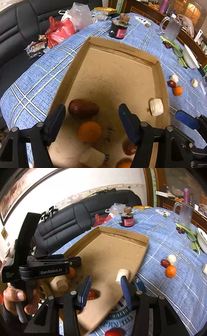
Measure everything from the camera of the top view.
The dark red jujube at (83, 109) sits 13 centimetres from the camera.
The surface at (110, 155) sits 13 centimetres from the camera.
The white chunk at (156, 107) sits 17 centimetres from the camera.
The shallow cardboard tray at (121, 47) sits 23 centimetres from the camera.
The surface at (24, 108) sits 12 centimetres from the camera.
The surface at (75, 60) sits 17 centimetres from the camera.
